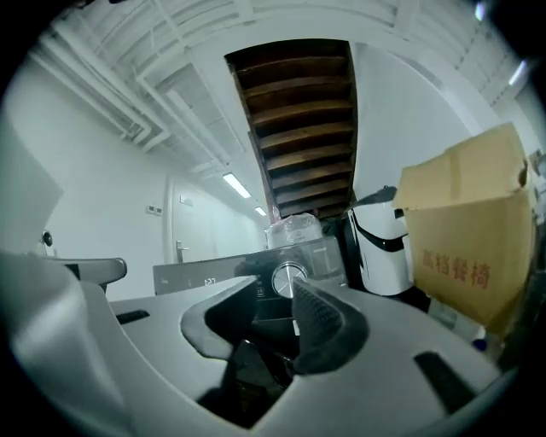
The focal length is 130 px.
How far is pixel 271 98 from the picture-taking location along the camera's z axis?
1034 millimetres

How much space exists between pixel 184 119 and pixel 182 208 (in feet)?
3.94

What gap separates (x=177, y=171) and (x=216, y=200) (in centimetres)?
109.4

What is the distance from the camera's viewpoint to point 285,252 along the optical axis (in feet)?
0.78

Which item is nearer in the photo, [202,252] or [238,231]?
[202,252]

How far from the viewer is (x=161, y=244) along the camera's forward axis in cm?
121.4

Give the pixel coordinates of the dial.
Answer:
(287, 278)

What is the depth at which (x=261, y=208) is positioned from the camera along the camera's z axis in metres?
4.53

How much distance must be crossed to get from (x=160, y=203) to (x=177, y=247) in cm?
60.4

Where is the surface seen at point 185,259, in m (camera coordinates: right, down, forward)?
(-1.214, 0.583, 1.515)

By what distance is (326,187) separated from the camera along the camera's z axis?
1829mm

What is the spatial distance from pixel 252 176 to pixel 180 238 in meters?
2.00

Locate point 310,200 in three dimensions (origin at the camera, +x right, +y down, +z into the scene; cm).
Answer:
(59.8, -26.6, 203.4)

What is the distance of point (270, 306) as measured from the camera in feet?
0.69

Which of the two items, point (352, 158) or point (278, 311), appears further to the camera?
point (352, 158)

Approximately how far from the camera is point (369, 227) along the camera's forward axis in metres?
0.93

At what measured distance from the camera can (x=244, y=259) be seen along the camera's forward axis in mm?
249

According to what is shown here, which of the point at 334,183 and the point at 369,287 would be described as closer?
the point at 369,287
